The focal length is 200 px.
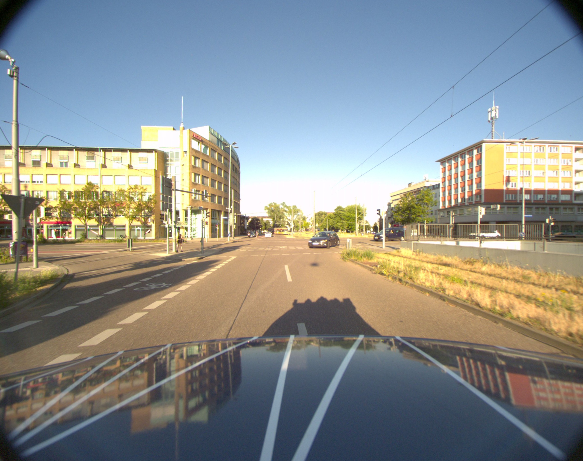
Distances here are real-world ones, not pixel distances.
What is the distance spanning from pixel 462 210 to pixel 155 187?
7514 cm

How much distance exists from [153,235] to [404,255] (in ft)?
164

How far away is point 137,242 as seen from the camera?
29042 mm

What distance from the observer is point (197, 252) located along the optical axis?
17146 mm

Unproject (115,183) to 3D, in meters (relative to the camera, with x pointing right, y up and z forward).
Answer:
(-38.63, 10.67, 44.67)

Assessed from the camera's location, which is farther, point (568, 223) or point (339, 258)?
point (568, 223)

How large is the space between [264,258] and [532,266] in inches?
447

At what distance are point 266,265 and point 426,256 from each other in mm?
8755

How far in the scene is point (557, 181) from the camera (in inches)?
1918

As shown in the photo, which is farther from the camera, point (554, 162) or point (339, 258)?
point (554, 162)

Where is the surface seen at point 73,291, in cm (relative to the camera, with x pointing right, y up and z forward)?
(-705, -189, 658)

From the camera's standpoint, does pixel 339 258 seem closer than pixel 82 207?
Yes

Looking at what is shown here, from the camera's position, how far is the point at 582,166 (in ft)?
162

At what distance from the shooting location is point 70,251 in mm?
20293

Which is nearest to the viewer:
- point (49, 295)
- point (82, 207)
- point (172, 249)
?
point (49, 295)

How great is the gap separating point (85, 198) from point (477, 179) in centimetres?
8546

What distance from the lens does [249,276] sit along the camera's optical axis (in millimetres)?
7790

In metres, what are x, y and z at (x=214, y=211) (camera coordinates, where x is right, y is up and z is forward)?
(-21.16, 5.70, 55.48)

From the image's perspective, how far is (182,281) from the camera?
24.2 feet

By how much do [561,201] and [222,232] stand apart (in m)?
82.3

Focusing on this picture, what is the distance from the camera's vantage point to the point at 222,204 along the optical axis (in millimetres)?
51535

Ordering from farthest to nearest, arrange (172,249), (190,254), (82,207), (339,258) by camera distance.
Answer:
(82,207), (172,249), (190,254), (339,258)

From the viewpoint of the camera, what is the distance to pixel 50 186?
4380 cm
